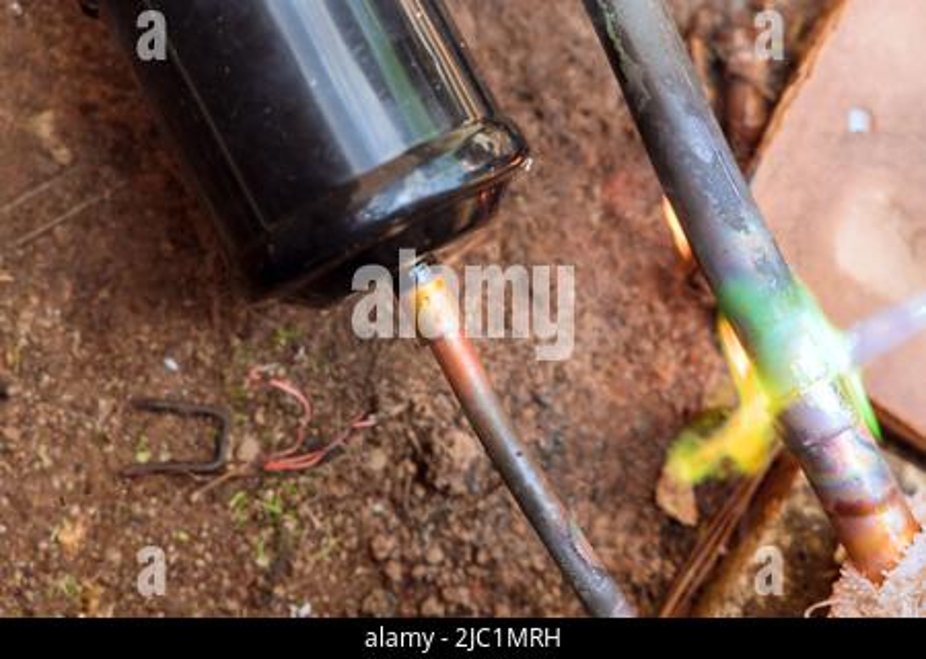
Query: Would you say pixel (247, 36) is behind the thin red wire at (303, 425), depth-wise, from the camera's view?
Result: No
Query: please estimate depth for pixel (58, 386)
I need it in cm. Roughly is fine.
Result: 50 cm
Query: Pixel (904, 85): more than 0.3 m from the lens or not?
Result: Yes
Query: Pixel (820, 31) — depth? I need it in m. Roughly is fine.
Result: 0.55 m
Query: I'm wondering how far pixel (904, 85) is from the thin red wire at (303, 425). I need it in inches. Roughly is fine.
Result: 8 in
